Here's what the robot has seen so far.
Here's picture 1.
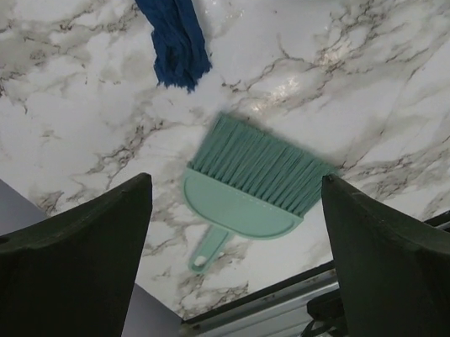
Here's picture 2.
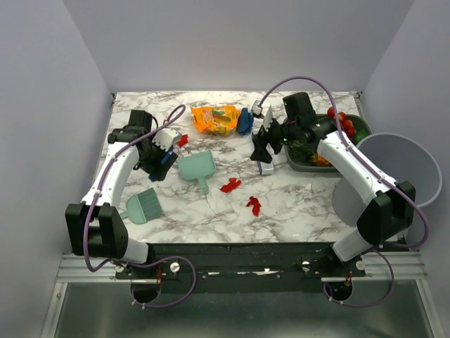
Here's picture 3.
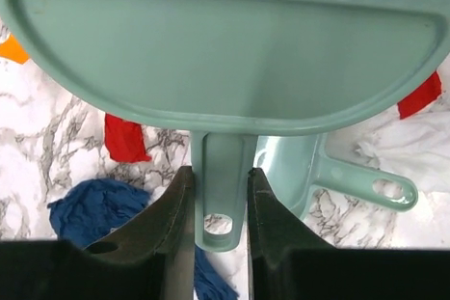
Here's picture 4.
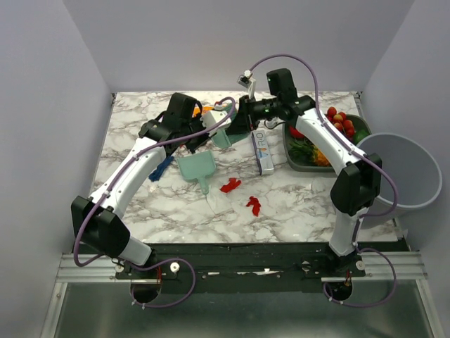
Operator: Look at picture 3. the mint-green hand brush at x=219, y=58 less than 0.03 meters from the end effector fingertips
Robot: No.
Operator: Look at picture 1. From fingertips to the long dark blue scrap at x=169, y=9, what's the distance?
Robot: 0.130 meters.
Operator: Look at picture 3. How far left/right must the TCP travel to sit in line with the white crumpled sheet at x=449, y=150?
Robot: Right by 0.181 meters.
